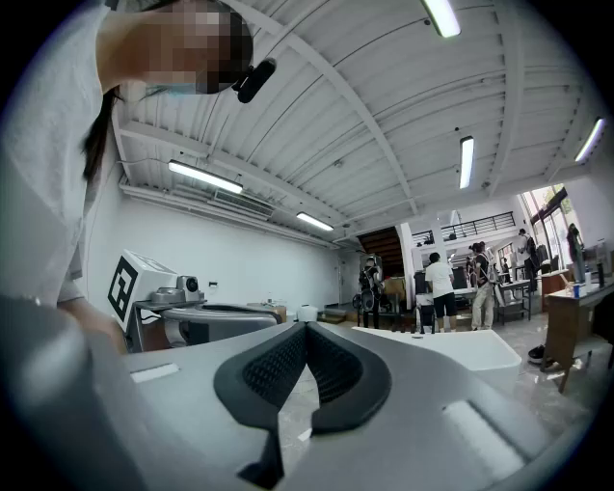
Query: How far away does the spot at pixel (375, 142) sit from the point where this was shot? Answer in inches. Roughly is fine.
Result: 60
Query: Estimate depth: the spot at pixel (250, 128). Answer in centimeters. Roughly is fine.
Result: 137
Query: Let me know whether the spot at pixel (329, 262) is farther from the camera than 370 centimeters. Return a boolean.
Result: true
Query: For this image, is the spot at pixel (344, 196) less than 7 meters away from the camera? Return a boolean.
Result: true
